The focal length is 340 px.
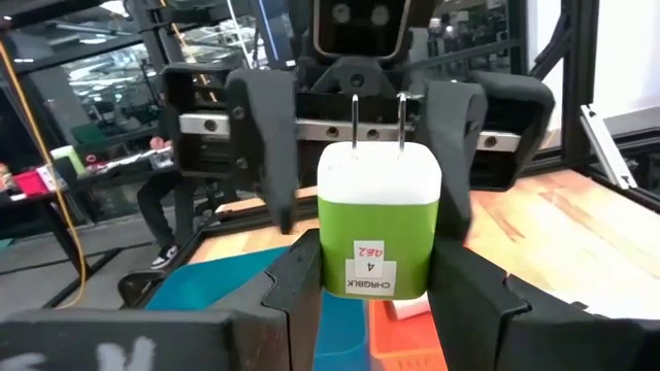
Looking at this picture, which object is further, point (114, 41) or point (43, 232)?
point (43, 232)

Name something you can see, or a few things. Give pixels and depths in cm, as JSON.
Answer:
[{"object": "green charger cube", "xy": [376, 232], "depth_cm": 8.8}]

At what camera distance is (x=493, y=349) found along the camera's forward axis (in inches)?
2.45

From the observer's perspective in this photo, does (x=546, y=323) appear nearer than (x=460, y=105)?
Yes

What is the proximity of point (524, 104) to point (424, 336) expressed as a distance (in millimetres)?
254

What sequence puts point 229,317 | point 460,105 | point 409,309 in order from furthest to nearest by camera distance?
point 409,309 → point 460,105 → point 229,317

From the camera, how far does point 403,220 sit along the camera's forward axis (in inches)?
3.41

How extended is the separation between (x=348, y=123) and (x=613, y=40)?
3508 millimetres

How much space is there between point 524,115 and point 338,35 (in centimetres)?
10.4

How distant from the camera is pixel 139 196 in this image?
2.185 meters

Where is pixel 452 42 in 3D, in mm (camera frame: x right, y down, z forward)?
(1173, -1447, 3279)

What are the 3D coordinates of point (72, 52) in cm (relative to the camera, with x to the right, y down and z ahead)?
(-235.6, -124.1, 298.8)

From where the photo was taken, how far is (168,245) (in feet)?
7.607

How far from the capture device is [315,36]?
0.567 feet

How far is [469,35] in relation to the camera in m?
3.244

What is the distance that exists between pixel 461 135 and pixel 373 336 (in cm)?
21.3

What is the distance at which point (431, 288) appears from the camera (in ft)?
0.301

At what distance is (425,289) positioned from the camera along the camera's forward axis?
95 mm
